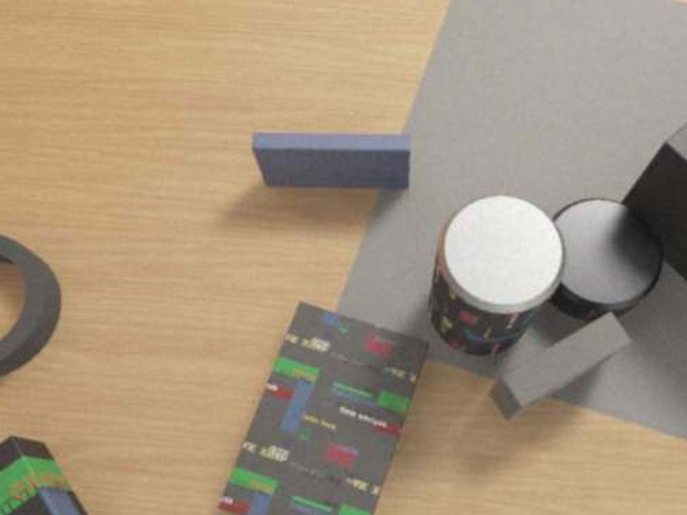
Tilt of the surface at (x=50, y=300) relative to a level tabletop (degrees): 88
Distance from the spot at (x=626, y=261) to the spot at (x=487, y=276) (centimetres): 13.7
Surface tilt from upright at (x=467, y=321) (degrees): 0
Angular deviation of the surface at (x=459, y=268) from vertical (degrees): 89
